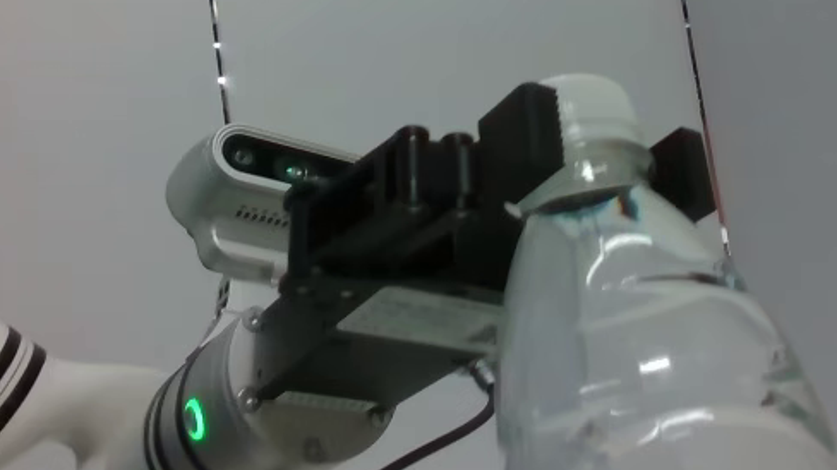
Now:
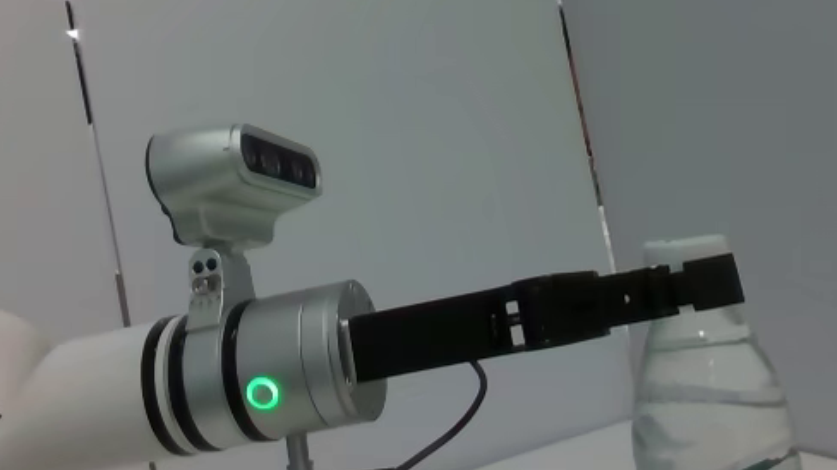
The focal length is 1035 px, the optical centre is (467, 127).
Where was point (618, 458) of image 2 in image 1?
out of view
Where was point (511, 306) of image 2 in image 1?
moved
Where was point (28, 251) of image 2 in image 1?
[169, 292]
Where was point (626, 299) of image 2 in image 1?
moved
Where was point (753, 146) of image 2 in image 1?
out of view
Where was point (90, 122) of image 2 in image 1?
hidden
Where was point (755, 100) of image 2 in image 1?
out of view
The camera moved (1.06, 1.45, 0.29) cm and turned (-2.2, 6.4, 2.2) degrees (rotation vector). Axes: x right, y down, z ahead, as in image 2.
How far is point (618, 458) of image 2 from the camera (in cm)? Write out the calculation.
In image 1: out of view, so can't triangulate
Estimated depth ≈ 80.2 cm
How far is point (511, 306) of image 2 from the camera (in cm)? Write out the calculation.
In image 1: it moved, so can't triangulate
Estimated depth ≈ 38.0 cm
